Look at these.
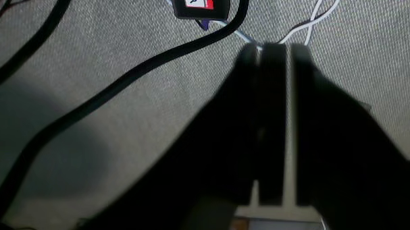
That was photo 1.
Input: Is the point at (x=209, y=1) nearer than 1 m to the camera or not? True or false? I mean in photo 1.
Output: true
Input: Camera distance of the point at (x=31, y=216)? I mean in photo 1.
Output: about 1.613 m
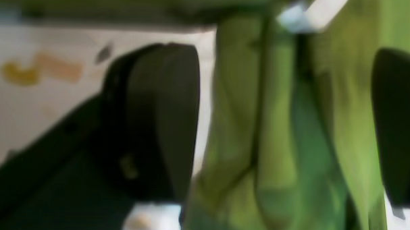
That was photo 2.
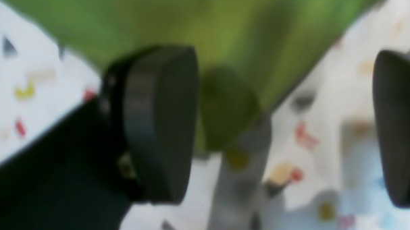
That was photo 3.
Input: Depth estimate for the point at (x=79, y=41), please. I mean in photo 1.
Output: about 0.870 m
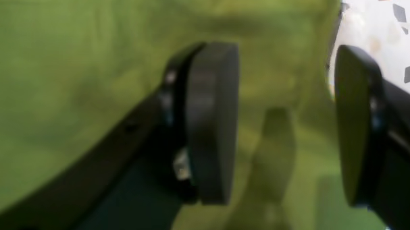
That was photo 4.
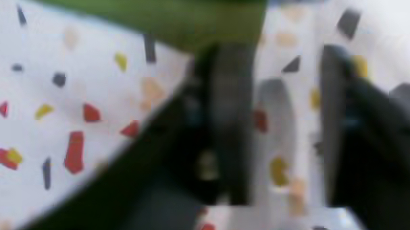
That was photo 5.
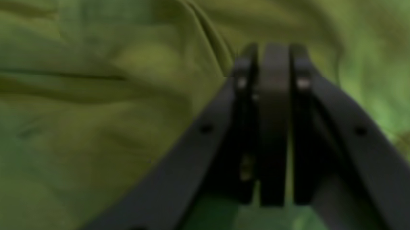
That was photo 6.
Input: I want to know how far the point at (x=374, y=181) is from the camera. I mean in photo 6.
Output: about 0.064 m
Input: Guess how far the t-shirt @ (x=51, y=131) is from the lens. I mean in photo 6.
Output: about 0.177 m
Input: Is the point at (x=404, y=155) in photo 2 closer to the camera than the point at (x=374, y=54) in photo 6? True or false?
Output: true
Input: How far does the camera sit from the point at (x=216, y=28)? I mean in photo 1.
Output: about 0.772 m
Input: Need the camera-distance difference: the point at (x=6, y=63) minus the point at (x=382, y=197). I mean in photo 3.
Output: about 0.065 m
